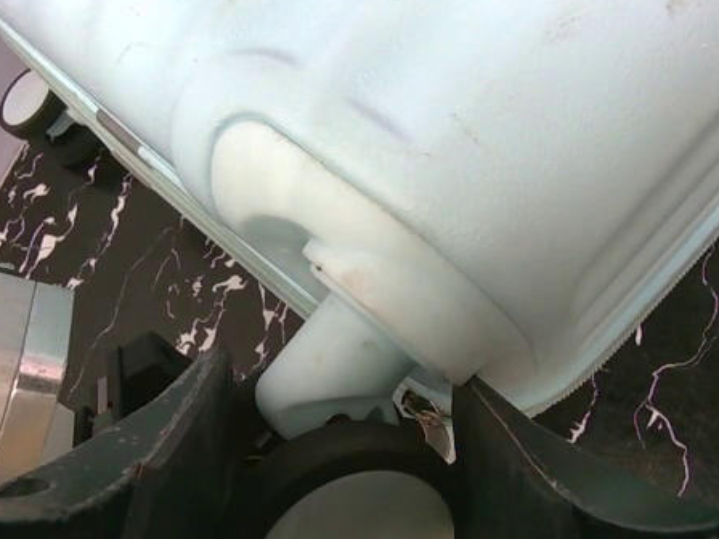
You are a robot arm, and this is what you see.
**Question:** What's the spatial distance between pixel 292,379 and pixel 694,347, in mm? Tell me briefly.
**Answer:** Straight-line distance, pixel 292,379 to pixel 694,347: 255 mm.

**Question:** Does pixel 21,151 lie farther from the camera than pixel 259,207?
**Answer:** Yes.

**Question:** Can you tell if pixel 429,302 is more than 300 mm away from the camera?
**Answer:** No.

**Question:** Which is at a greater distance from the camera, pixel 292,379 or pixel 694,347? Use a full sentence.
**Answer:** Out of pixel 292,379 and pixel 694,347, the one further from the camera is pixel 694,347.

